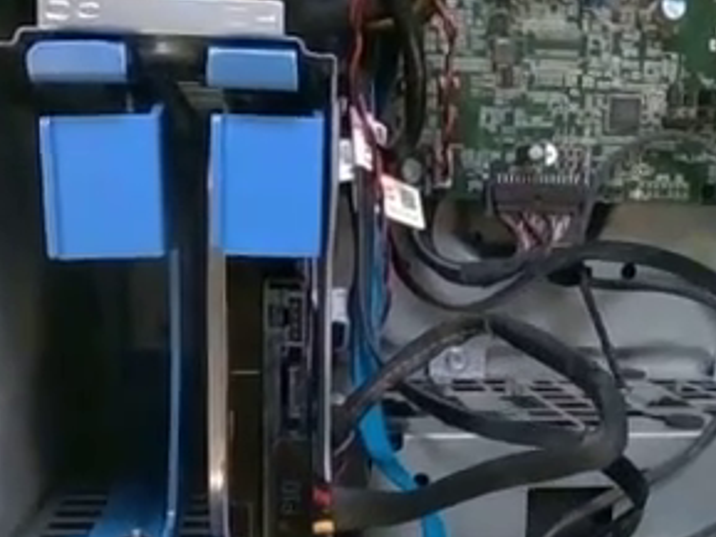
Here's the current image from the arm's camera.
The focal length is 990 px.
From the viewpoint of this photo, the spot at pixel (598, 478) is 26 centimeters away.
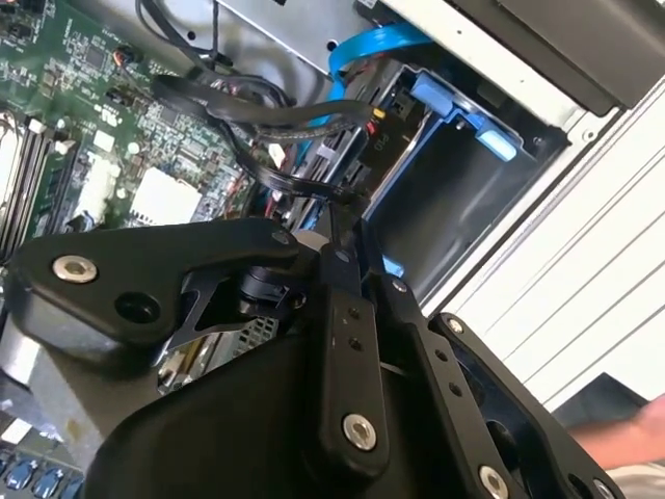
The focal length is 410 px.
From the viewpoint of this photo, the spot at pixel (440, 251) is 21 centimeters away.
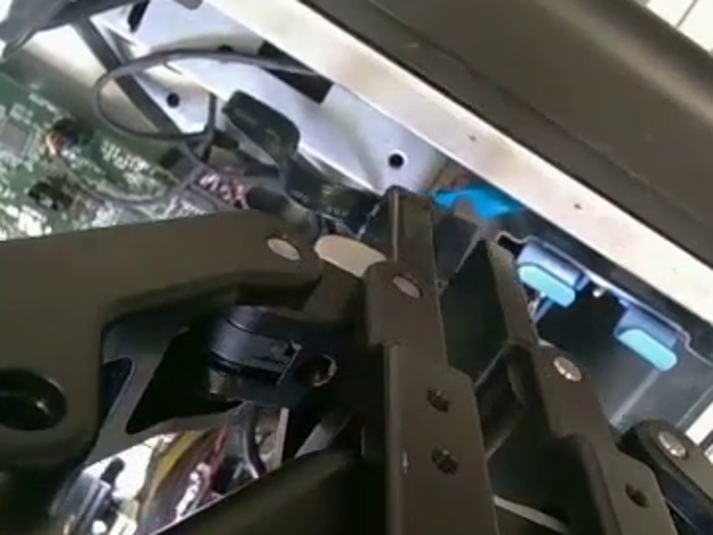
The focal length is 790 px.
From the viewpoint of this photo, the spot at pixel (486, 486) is 8 centimeters away.
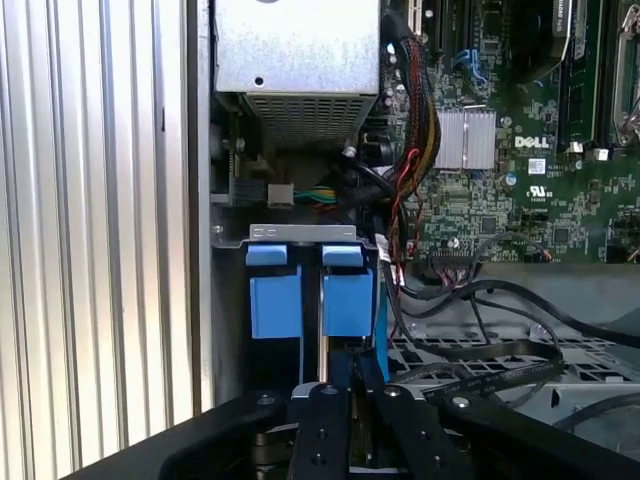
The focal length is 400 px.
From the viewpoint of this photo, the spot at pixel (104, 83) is 30 centimeters away.
